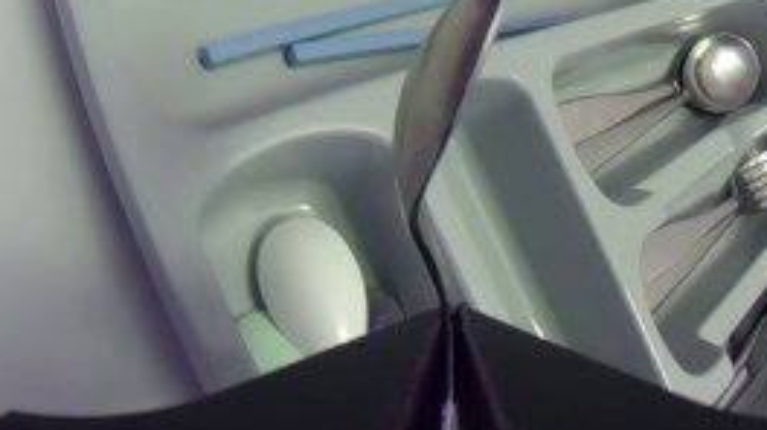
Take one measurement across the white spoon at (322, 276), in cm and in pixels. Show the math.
True size: about 2.9 cm
Opposite edges: (259, 298), (358, 265)
Size in pixels = sqrt((358 - 259)^2 + (298 - 265)^2) = 104 px
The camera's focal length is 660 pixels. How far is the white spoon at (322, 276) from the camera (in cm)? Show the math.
Depth = focal length * true size / size in pixels = 660 * 2.9 / 104 = 18.4 cm
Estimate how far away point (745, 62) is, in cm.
35.1
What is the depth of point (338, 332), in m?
0.169
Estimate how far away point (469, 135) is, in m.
0.216
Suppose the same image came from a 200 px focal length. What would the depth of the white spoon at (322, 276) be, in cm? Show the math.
Depth = focal length * true size / size in pixels = 200 * 2.9 / 104 = 5.6 cm
